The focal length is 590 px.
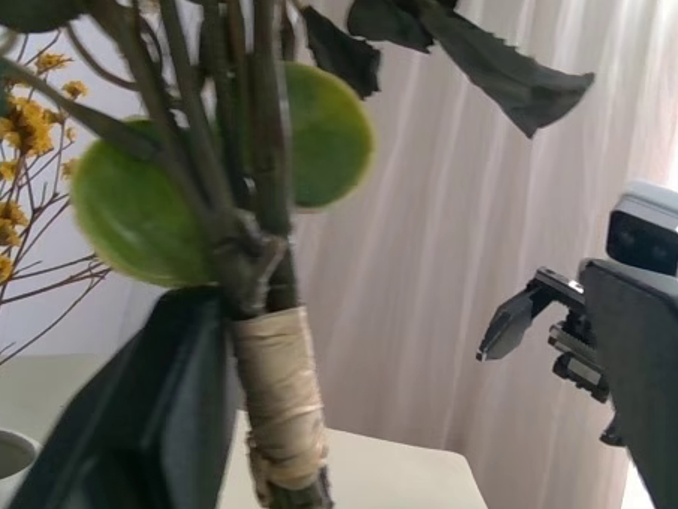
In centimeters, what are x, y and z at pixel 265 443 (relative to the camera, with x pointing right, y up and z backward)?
(-1.2, -3.0, -9.4)

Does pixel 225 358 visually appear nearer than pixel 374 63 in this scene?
Yes

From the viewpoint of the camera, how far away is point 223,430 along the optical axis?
0.295 ft

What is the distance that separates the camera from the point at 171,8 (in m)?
0.086

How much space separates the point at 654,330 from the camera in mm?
79

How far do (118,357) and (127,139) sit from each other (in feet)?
0.111

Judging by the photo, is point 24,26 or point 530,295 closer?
point 24,26

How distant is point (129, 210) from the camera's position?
9.0 cm

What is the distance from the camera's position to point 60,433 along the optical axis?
0.220 feet

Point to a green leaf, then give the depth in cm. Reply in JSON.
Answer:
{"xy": [330, 133], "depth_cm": 10.3}

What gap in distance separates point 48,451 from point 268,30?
2.53 inches

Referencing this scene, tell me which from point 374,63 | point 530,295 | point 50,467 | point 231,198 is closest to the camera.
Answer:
point 50,467

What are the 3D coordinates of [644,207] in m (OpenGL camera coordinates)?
(0.165, 0.025, -0.310)

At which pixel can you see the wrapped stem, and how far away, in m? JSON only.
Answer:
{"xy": [279, 401], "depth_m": 0.091}

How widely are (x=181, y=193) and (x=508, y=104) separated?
0.067 m

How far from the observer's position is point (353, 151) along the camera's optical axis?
104mm

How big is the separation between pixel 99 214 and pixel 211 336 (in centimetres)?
2.6

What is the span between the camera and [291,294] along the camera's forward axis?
0.304 feet

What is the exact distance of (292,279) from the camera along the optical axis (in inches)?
3.62
